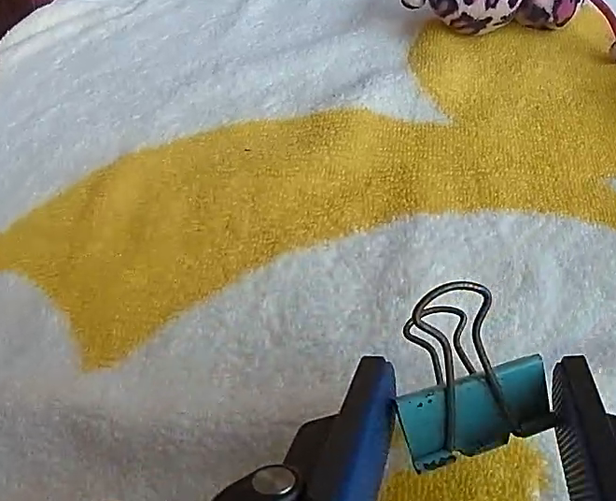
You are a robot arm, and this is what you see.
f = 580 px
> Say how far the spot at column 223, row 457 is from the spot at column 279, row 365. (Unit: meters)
about 0.032 meters
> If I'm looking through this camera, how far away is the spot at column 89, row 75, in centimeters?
about 29.7 centimeters
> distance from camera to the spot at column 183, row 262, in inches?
about 7.8 inches
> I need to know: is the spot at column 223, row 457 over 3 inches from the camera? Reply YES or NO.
YES
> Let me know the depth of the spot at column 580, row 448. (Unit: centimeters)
about 8.5 centimeters
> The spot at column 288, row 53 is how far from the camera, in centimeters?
about 27.5 centimeters
